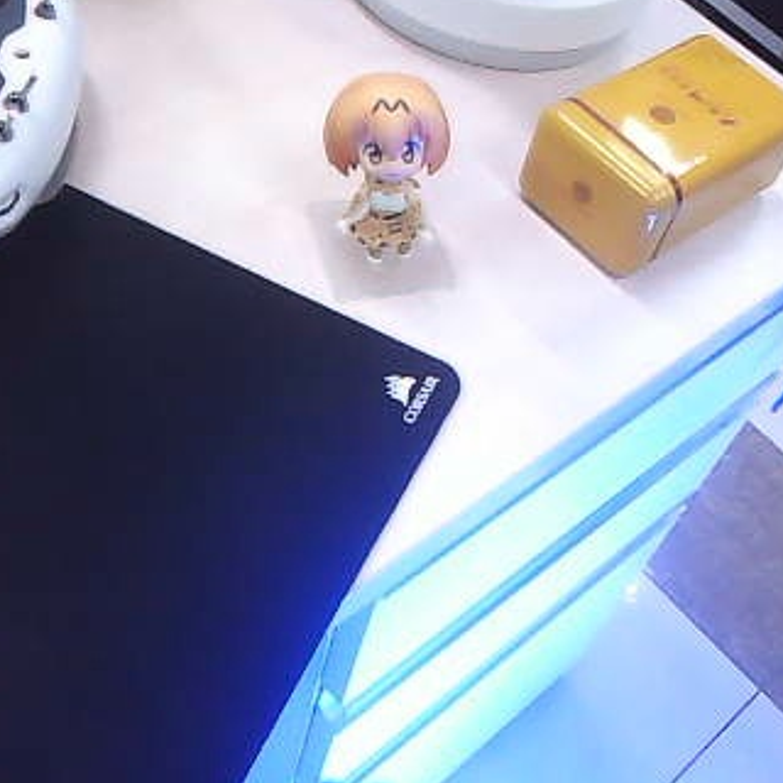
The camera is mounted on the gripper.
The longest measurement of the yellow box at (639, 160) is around 0.142 metres.
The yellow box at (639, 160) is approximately 0.089 metres in width.
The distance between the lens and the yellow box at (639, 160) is 0.542 metres.
